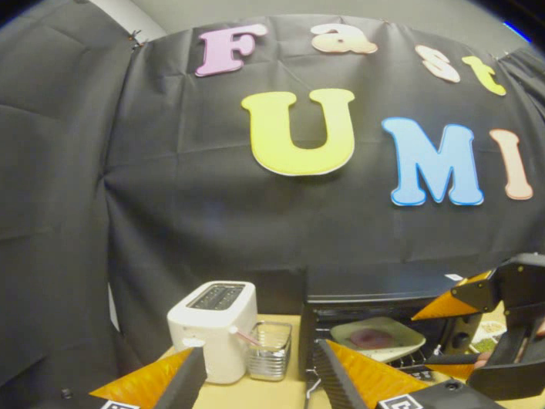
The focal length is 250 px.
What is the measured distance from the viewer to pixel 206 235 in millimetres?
704

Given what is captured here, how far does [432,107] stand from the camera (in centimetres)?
69.9

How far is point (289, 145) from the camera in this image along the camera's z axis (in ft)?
2.35

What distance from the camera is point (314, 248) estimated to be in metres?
0.68

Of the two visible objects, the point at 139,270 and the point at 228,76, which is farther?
the point at 228,76

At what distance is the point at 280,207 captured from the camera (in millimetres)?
695

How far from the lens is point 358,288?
1.226 ft

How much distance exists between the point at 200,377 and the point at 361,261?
25.27 inches

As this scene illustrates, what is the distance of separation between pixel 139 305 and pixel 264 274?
47.0 centimetres

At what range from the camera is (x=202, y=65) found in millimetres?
842

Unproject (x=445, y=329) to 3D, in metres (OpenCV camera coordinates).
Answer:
(0.324, 0.235, 0.308)

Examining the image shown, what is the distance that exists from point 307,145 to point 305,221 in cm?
26.2

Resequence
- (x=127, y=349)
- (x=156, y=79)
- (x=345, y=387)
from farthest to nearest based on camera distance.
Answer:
1. (x=156, y=79)
2. (x=127, y=349)
3. (x=345, y=387)

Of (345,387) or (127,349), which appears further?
(127,349)

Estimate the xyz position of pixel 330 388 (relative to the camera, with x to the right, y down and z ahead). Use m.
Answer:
(0.033, 0.103, 0.089)

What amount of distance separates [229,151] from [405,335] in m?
0.71

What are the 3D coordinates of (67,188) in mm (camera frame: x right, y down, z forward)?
(-571, -78, 519)

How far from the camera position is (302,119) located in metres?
0.75

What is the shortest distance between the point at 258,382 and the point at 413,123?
36.37 inches

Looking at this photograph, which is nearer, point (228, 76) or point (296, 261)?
point (296, 261)

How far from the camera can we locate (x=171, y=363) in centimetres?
9.7

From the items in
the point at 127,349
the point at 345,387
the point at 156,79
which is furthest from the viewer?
the point at 156,79

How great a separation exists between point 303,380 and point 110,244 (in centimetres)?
72.3
